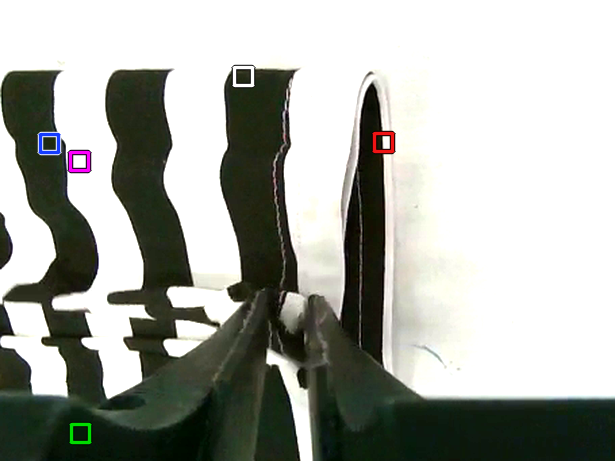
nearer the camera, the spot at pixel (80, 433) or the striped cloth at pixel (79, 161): the spot at pixel (80, 433)
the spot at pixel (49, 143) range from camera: 17.0 cm
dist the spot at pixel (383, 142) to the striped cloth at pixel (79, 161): 9.7 cm
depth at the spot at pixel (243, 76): 14.6 cm
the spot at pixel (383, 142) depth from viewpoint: 15.1 cm
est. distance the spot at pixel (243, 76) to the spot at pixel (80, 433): 12.3 cm
